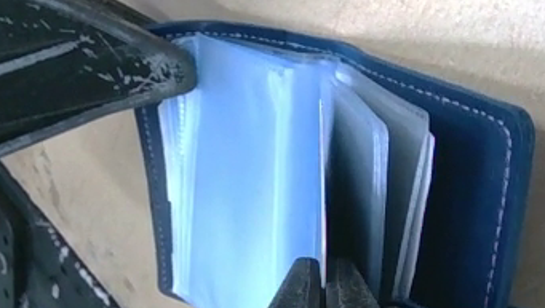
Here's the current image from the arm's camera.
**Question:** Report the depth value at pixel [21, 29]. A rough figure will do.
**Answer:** 20 cm

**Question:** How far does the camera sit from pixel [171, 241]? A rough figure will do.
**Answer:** 25 cm

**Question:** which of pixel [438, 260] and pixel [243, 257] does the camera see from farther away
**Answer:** Pixel [243, 257]

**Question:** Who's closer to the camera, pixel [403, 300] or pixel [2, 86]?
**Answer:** Pixel [403, 300]

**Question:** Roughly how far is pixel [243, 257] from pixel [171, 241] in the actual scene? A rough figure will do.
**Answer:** 4 cm

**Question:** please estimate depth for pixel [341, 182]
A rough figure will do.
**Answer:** 16 cm

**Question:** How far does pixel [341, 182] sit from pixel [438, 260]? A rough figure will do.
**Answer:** 3 cm

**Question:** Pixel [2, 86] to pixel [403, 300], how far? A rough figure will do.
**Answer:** 13 cm

